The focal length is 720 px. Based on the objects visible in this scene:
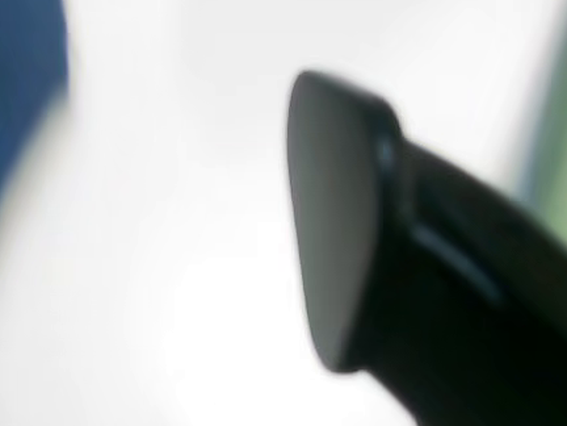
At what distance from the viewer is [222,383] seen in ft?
0.823

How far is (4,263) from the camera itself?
0.216m

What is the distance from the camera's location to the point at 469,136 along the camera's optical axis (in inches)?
11.44

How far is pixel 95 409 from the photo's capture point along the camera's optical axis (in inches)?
9.12

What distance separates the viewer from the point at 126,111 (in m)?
0.231

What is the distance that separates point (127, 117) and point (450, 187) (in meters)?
0.162

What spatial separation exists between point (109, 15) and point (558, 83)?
0.181 metres

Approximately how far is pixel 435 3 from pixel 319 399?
15.1 cm

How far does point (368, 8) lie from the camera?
0.881ft

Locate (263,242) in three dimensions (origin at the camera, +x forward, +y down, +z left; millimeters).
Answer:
(255, 10, 8)

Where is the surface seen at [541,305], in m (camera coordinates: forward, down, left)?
(0.072, 0.008, -0.022)

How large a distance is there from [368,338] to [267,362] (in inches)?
6.67

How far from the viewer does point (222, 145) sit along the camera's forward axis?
0.808 feet

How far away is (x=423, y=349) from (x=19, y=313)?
166 millimetres

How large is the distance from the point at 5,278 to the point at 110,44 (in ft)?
0.272

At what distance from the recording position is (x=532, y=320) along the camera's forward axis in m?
0.071

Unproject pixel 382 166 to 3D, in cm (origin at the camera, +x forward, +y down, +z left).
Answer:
(8.5, -0.5, -1.1)

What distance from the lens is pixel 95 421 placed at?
23.2 cm
